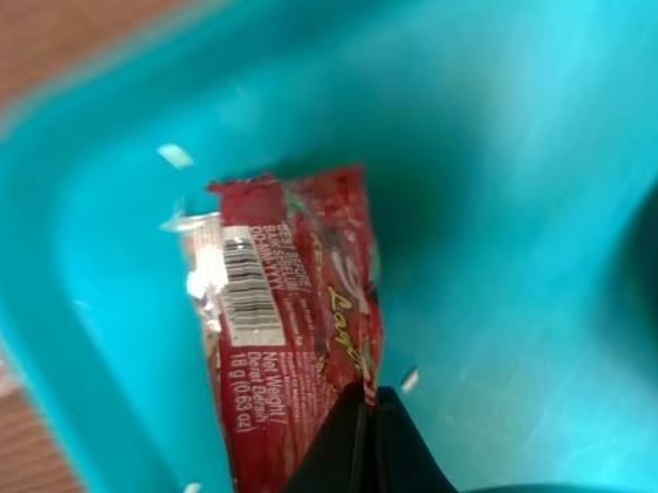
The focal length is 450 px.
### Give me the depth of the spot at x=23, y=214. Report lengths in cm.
About 13.2 cm.

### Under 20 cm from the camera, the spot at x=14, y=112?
yes

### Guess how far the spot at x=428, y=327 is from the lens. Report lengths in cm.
Close to 12.1 cm.

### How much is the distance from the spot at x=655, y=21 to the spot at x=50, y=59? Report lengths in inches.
6.1 in

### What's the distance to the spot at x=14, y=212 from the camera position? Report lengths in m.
I'd say 0.130 m.

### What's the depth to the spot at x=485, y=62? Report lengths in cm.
10.3 cm or so.

